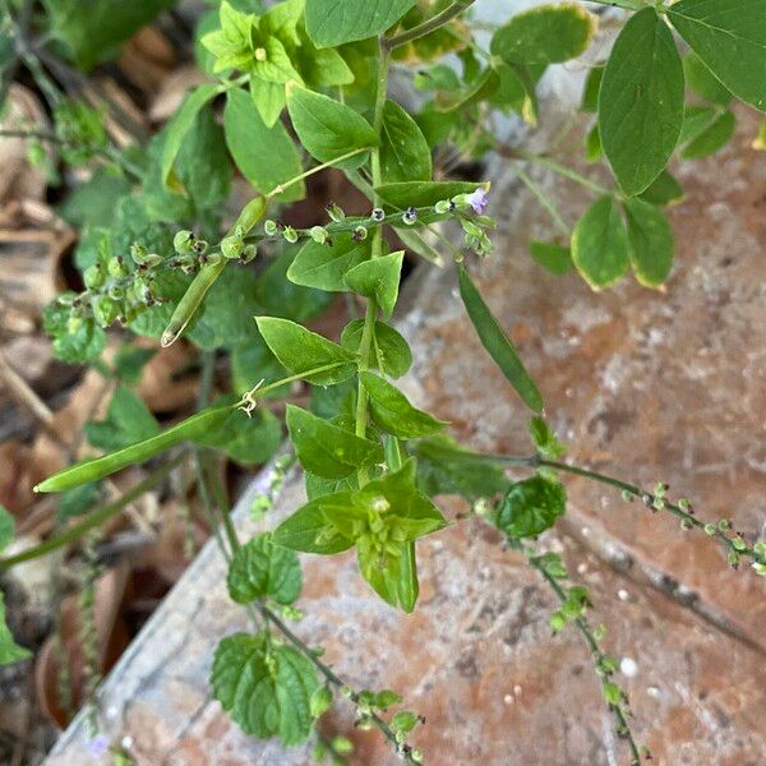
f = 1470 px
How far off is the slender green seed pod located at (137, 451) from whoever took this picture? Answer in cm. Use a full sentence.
The camera is separated from the slender green seed pod located at (137, 451) by 29.7 cm.
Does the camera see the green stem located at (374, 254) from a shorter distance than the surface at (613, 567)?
yes
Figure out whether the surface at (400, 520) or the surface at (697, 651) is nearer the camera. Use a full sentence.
Looking at the surface at (697, 651) and the surface at (400, 520), what sits nearer the lens is the surface at (400, 520).
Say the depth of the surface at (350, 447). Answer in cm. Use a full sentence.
Measured from the camera, the surface at (350, 447) is 29.5 cm away.
